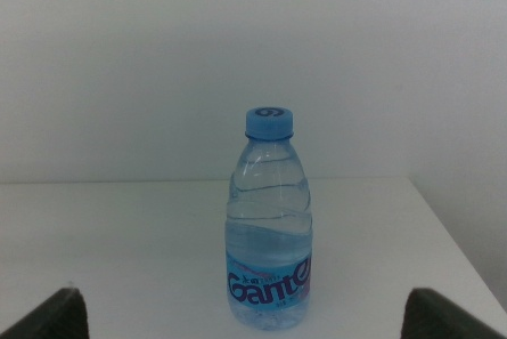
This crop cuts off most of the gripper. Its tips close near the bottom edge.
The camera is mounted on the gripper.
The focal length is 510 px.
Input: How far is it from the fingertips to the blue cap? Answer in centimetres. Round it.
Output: 23 centimeters
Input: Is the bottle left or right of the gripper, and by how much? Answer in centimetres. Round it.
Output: Right 3 centimeters
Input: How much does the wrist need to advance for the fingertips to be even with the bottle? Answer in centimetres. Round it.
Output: 23 centimeters
